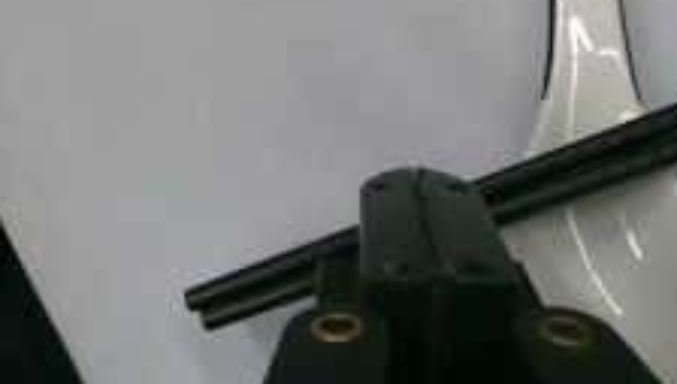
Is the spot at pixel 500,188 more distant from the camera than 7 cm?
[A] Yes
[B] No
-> A
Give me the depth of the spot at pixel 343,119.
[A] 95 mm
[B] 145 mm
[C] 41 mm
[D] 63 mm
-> B
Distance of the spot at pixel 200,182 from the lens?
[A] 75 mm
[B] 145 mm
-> B
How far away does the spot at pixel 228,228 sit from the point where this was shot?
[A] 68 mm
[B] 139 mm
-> B
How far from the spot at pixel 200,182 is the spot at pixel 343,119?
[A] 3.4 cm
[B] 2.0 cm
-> A
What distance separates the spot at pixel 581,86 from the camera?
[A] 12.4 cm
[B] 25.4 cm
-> A
